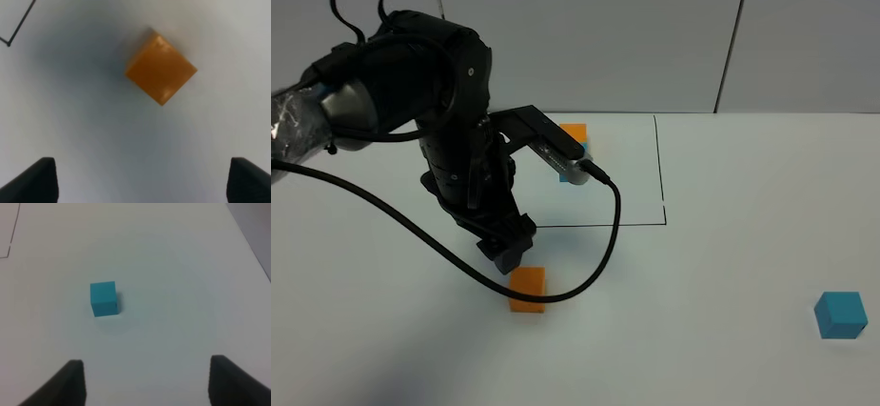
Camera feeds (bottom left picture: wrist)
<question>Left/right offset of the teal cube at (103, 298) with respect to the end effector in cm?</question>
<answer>left by 5.1</answer>
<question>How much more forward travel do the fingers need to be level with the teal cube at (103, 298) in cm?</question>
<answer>21.9</answer>
